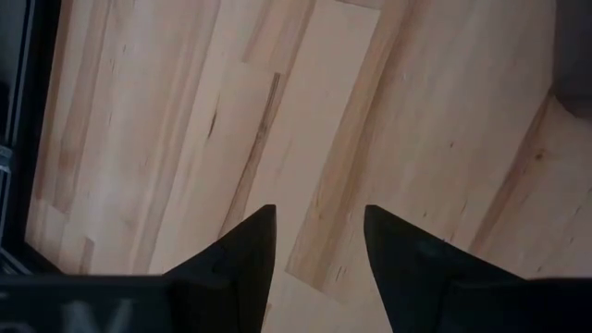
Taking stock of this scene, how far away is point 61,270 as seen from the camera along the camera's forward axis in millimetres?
299

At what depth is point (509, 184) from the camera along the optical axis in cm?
15.5

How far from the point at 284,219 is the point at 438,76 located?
0.128 meters

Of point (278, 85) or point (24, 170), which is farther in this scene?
point (24, 170)

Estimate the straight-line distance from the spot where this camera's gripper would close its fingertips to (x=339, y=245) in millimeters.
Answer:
89

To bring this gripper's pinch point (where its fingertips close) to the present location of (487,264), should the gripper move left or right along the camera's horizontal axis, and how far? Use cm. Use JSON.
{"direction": "right", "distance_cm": 3.2}

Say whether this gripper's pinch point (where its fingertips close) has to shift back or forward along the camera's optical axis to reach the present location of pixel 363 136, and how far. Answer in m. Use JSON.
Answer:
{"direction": "forward", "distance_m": 0.071}

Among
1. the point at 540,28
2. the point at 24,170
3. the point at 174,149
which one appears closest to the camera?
the point at 540,28

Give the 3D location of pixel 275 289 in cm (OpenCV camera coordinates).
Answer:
(-1.6, 8.4, 21.1)

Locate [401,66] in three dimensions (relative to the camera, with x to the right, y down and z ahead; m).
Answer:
(0.059, -0.059, 0.170)

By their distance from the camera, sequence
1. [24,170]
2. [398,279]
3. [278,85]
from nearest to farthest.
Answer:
[398,279] → [278,85] → [24,170]

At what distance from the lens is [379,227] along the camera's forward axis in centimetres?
9.0

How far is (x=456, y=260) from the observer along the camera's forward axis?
0.218 ft

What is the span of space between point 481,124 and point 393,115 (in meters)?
0.045

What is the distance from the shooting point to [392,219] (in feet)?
0.302

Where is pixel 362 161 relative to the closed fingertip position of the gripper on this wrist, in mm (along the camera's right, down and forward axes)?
(29, -24, 73)

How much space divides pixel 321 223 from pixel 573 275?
0.132 meters

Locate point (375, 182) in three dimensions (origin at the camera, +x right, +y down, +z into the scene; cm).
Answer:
(4.6, 0.8, 18.0)

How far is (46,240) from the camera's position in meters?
0.305

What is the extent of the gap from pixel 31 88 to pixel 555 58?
0.406 m

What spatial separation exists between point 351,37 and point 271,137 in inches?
3.14

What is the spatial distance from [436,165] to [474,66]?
0.182 feet

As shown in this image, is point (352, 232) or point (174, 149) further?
point (174, 149)

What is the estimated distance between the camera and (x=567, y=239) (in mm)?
148

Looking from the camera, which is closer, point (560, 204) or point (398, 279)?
point (398, 279)

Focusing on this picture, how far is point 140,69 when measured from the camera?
0.794ft

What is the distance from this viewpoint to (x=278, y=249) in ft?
0.681
